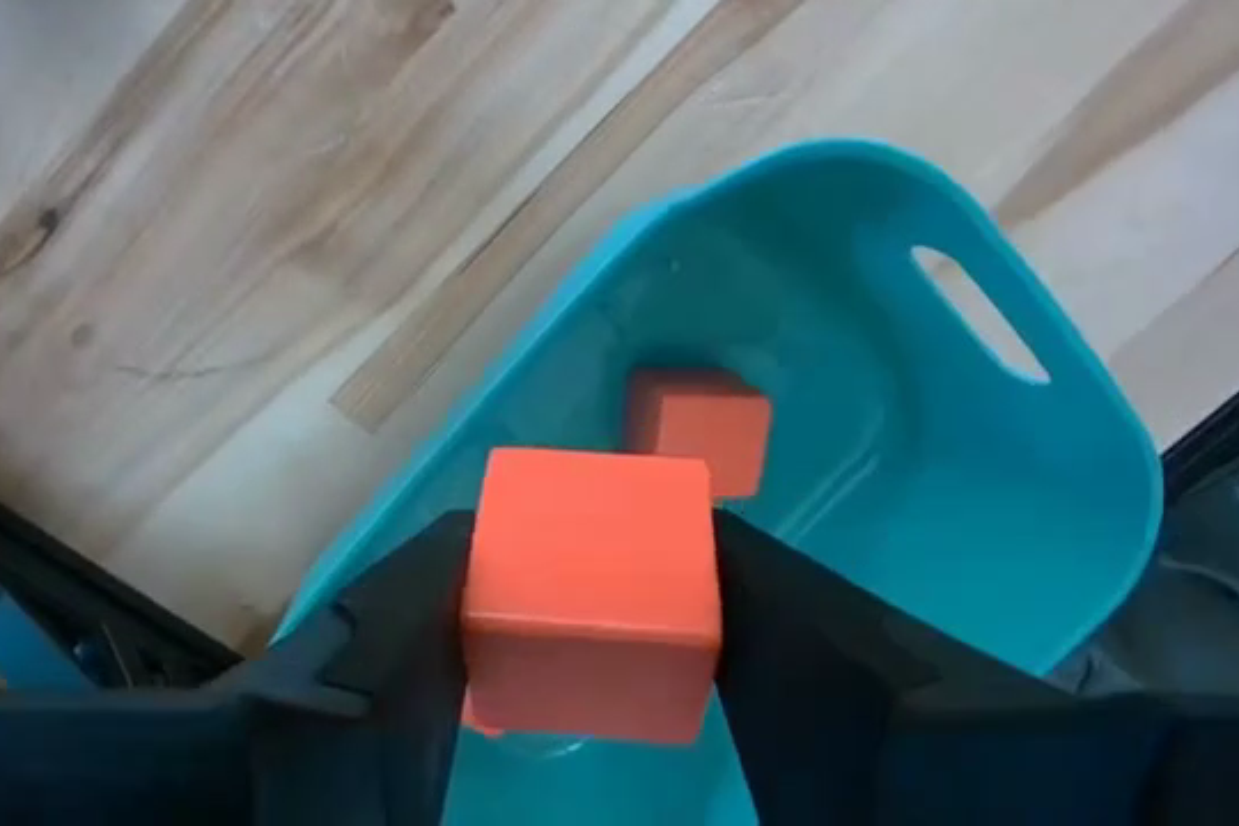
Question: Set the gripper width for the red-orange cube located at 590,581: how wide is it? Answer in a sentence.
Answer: The real-world width of the red-orange cube located at 590,581 is close to 3.0cm.

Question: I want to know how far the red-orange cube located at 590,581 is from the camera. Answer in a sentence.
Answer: The depth of the red-orange cube located at 590,581 is 8.9cm.

